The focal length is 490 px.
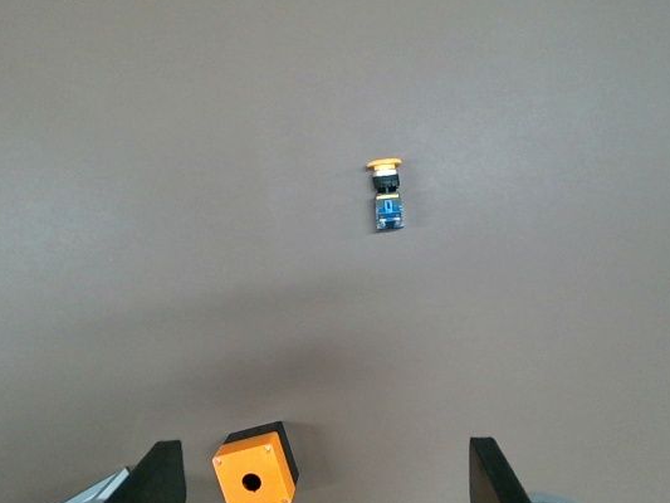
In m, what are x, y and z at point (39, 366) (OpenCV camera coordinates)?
(-0.371, 0.145, 0.621)

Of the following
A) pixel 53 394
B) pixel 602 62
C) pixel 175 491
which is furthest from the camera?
pixel 53 394

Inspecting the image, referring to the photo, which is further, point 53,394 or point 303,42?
point 53,394

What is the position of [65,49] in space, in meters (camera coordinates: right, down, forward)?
(-0.312, -0.234, 0.586)

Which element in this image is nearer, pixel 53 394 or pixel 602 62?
pixel 602 62

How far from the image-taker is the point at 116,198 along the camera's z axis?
595 millimetres

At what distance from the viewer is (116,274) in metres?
0.602

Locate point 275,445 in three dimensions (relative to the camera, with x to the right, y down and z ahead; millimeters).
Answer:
(-68, 224, 553)

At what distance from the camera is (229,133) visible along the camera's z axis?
0.577 m

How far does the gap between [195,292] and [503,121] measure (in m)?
0.413

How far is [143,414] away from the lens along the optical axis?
61.4 cm

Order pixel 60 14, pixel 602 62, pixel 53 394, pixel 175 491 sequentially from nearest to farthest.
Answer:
pixel 175 491 < pixel 602 62 < pixel 60 14 < pixel 53 394

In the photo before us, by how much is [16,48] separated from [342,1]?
38.3 centimetres

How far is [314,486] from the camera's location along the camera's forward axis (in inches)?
23.78

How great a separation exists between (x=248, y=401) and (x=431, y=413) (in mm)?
227

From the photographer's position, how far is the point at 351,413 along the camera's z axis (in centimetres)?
59.2

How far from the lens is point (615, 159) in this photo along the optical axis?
54.1 cm

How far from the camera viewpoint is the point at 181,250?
59.3 centimetres

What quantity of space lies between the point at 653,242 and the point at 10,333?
78.6cm

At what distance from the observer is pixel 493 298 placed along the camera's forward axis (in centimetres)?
56.6

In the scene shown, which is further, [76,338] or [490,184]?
[76,338]

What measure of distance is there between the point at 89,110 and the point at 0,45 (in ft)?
0.409

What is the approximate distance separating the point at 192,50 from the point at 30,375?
44.8 centimetres
